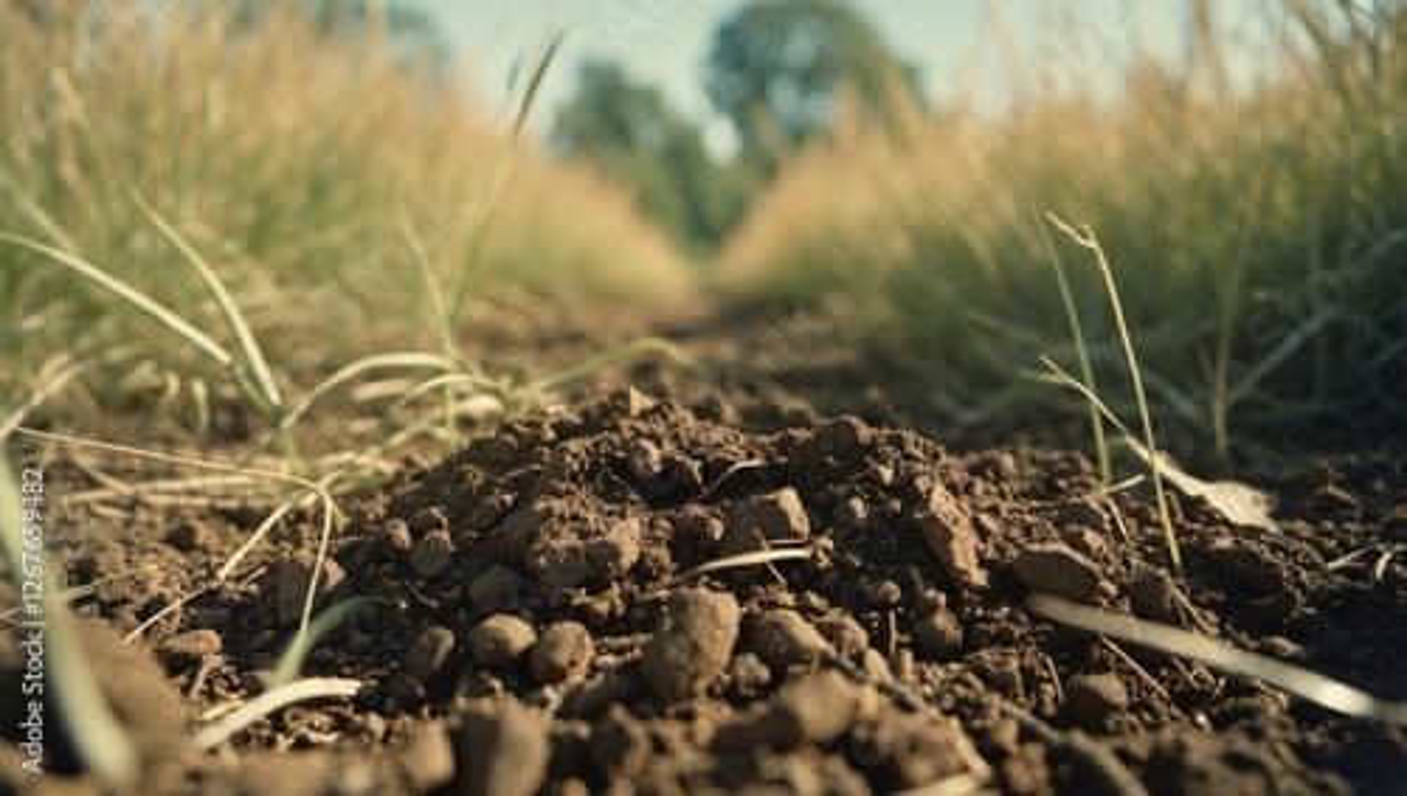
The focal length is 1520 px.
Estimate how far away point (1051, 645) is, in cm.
35.4
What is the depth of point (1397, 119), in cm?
57.7
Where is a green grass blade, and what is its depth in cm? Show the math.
Position in the image: (1084, 355)
Edges: (1045, 226), (1112, 482)
Span in the image = sqrt((1112 - 1045)**2 + (482 - 226)**2) = 265 px
Real span ~ 7.2 cm
Distance = focal length * real span / span in the image = 1520 * 7.2 / 265 = 41.3 cm
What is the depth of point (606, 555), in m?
0.358
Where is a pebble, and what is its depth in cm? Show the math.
Position in the image: (806, 713)
Edges: (718, 741), (873, 690)
Span in the image = sqrt((873 - 718)**2 + (741 - 690)**2) = 163 px
Real span ~ 3.2 cm
Distance = focal length * real span / span in the image = 1520 * 3.2 / 163 = 29.8 cm
